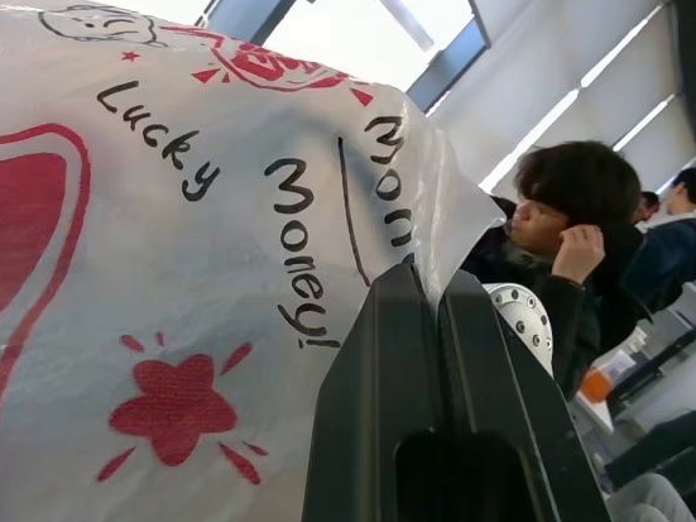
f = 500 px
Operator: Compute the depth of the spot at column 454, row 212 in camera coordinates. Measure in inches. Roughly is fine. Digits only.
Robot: 4
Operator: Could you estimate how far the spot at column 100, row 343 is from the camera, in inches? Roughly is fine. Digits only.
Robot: 4
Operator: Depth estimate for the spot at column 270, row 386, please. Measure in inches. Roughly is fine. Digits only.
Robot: 4
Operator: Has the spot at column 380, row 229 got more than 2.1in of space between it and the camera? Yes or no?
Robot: Yes.
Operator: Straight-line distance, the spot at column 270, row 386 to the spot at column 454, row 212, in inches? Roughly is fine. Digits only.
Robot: 2
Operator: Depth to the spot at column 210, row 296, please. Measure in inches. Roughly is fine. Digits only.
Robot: 4
